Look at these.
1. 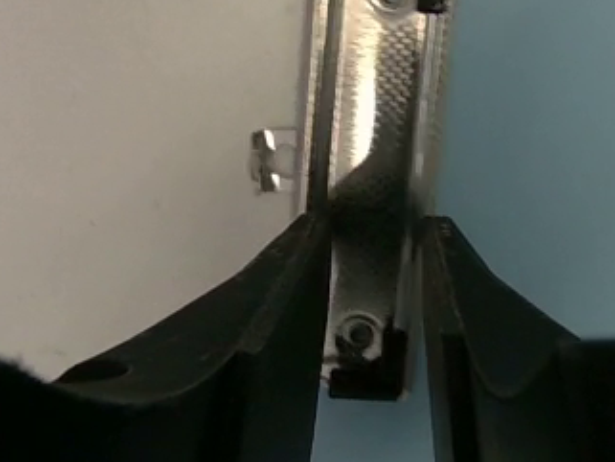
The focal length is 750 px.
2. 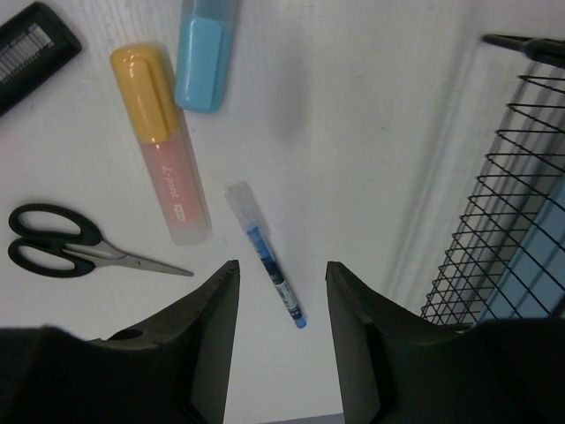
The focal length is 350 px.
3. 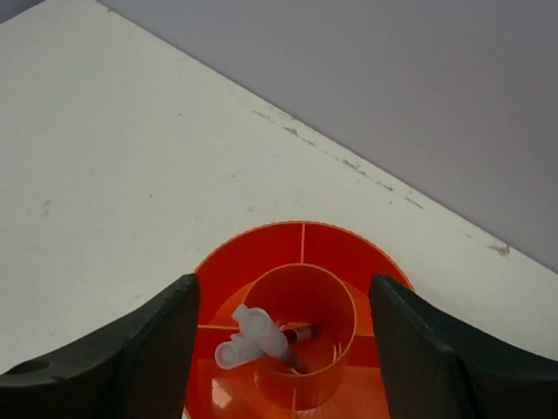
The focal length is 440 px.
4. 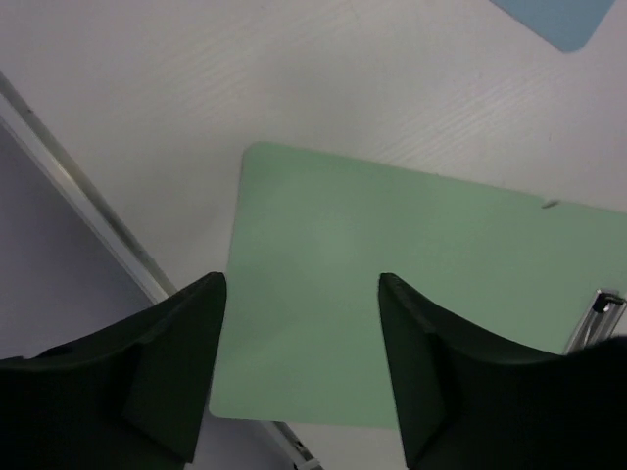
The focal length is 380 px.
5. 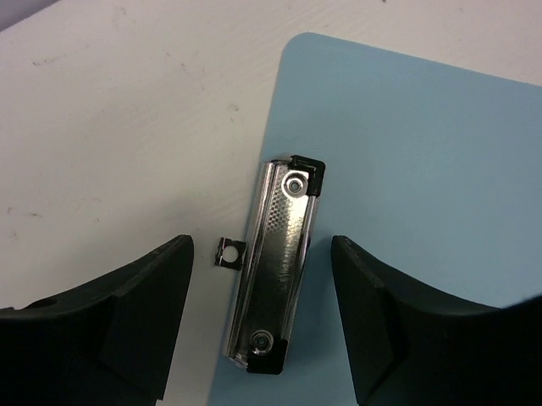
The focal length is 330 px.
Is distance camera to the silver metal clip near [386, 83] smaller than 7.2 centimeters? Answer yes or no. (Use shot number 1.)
No.
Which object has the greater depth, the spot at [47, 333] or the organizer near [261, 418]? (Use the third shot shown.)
The spot at [47, 333].
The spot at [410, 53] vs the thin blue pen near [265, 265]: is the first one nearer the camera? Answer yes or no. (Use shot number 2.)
Yes.
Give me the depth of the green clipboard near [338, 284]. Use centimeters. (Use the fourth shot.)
27.6 centimeters.
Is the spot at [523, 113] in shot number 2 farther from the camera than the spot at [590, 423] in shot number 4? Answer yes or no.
Yes.
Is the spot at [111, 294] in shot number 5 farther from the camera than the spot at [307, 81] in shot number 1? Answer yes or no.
No.
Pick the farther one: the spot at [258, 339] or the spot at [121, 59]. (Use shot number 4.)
The spot at [258, 339].
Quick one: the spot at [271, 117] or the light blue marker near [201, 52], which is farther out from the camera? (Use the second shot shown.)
The spot at [271, 117].
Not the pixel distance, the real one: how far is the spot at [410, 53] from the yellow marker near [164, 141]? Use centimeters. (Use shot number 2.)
13.9 centimeters.
